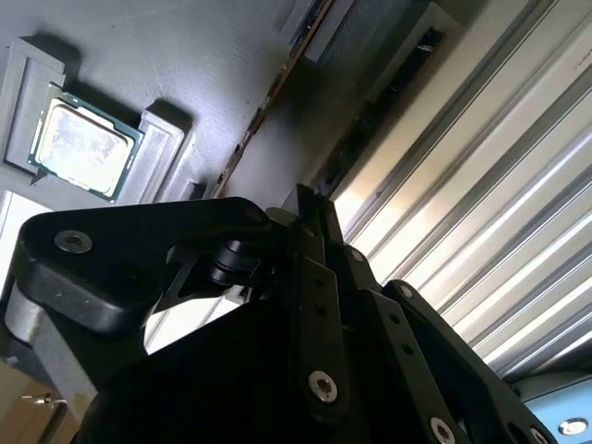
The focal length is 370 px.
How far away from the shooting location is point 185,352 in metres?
0.07

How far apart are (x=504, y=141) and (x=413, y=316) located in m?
0.11

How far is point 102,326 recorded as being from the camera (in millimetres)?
67

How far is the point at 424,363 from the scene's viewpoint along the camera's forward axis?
7.8 cm

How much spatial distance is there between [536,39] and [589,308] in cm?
17.1

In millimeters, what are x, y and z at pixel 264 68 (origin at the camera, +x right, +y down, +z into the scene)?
(-12, -60, 143)

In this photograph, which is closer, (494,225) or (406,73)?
(406,73)

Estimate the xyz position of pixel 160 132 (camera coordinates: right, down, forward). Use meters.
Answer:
(-0.054, -0.036, 0.147)

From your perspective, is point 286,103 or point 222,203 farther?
point 286,103

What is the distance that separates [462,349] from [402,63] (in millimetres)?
101

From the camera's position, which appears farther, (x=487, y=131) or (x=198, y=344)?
(x=487, y=131)

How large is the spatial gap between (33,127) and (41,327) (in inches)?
4.35

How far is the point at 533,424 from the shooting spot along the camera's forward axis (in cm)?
7.7

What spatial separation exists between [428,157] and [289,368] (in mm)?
138

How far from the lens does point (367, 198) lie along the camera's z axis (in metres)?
0.18

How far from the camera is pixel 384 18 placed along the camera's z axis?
13.6 cm

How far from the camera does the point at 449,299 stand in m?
0.22

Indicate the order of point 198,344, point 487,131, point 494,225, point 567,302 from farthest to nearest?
1. point 567,302
2. point 494,225
3. point 487,131
4. point 198,344

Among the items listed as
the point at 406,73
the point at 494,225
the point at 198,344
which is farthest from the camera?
the point at 494,225

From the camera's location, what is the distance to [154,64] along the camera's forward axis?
0.465 feet

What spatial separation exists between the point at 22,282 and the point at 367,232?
153 mm

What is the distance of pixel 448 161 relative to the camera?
0.17 m

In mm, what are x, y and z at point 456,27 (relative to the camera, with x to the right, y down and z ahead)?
(53, -64, 120)
